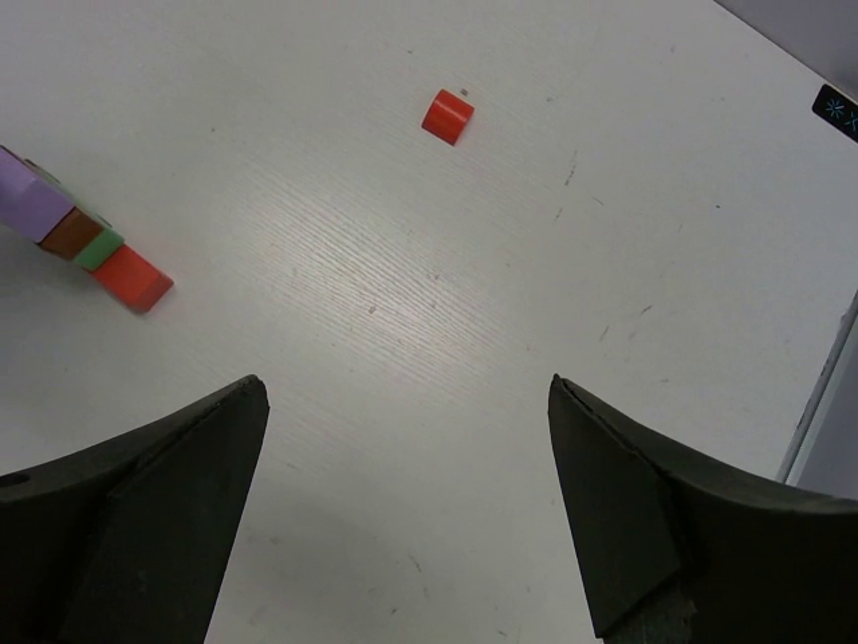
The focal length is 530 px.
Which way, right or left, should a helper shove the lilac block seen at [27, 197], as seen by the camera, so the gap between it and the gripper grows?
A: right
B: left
B: left
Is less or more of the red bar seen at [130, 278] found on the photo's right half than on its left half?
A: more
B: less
B: less
